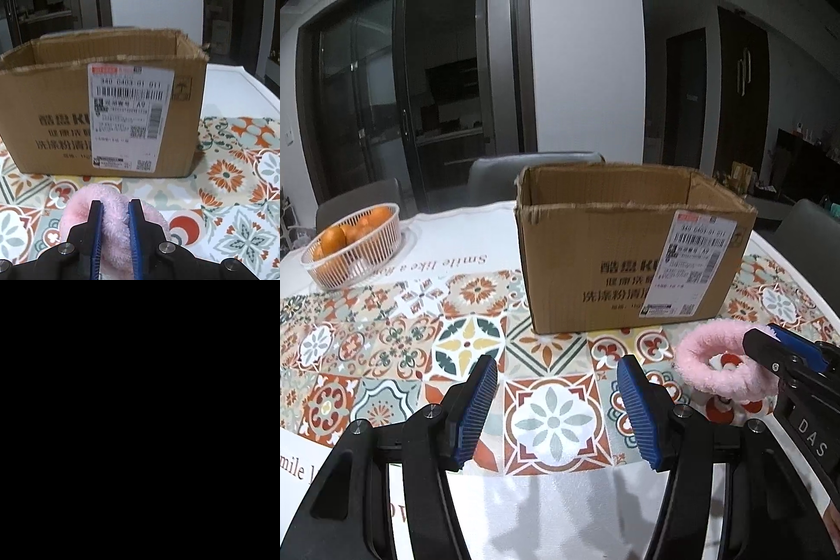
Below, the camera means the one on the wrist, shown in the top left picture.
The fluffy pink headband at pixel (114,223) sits 4 inches from the camera.
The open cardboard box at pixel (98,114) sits 8 inches from the camera.
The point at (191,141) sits 9 inches from the camera.
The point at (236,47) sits 115 inches from the camera.
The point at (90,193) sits 5 inches from the camera.
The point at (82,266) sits 3 inches from the camera.
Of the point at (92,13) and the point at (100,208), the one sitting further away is the point at (92,13).
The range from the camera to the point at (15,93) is 7 inches.
